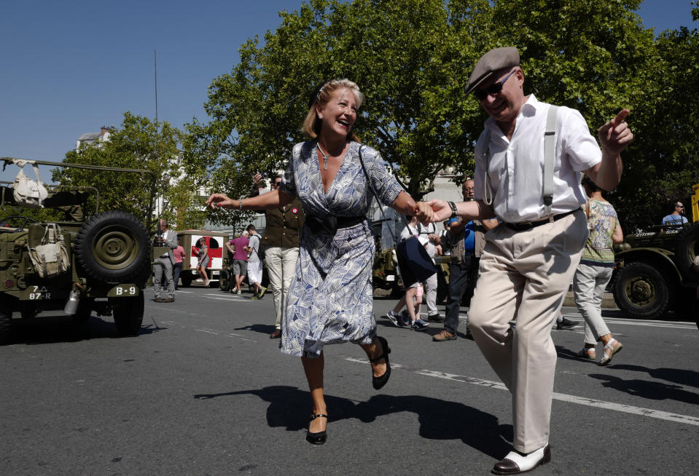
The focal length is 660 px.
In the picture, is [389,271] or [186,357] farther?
[389,271]

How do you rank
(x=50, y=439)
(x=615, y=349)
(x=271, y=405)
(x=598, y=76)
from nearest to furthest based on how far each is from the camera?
(x=50, y=439) < (x=271, y=405) < (x=615, y=349) < (x=598, y=76)

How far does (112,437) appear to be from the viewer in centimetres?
372

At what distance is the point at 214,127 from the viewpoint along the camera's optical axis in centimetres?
3569

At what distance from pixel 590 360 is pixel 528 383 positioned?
12.1 feet

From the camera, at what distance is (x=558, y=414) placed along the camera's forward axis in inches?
161

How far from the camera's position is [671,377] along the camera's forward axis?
18.0 ft

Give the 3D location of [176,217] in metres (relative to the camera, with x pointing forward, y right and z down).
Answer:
(57.16, -15.05, -1.81)

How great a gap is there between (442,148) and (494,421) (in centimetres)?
2318

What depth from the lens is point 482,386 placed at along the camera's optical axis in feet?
16.3

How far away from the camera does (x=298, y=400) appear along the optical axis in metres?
4.54

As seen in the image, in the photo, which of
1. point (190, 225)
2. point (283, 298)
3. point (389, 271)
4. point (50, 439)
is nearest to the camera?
point (50, 439)

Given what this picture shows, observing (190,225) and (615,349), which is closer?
(615,349)

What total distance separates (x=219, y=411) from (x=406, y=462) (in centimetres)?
158

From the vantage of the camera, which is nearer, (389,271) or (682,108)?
(389,271)

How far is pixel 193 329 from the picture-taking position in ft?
30.8

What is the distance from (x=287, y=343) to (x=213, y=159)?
3379 cm

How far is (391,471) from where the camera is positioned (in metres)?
3.03

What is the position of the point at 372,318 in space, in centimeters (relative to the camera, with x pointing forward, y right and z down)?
(375, 13, 46)

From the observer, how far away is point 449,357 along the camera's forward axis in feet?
21.5

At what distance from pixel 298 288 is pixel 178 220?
56.3m

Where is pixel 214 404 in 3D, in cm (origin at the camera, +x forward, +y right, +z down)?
(449, -92, 114)

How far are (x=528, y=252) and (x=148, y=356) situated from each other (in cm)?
489
